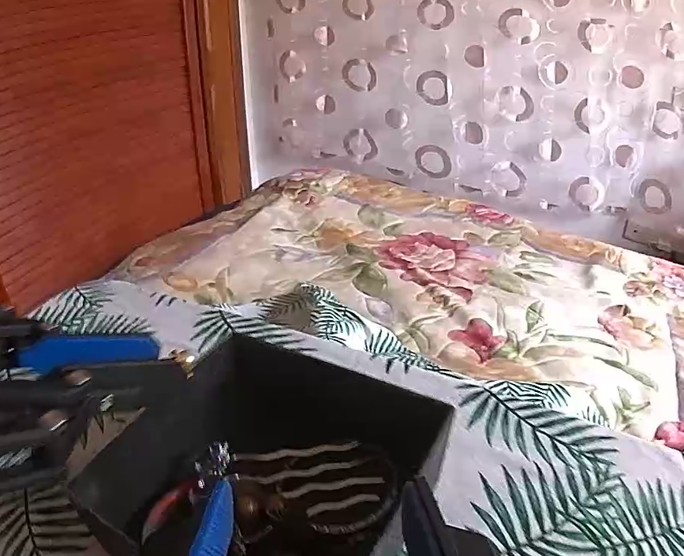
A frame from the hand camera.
Input: What depth does the camera see the wooden wardrobe at pixel x=44, y=36 at?
A. 0.17 meters B. 0.77 meters C. 0.37 meters D. 0.08 meters
Output: B
Input: Estimate depth: pixel x=124, y=96.
A. 2.25 meters B. 1.03 meters
Output: B
Input: So how far away from us is pixel x=505, y=62 in this picture?
A. 1.73 meters B. 0.96 meters
Output: A
Input: Tell me how far into the scene pixel x=519, y=117 sits, measured from the camera.
A. 1.81 meters B. 1.12 meters C. 0.69 meters D. 2.92 meters
Output: A
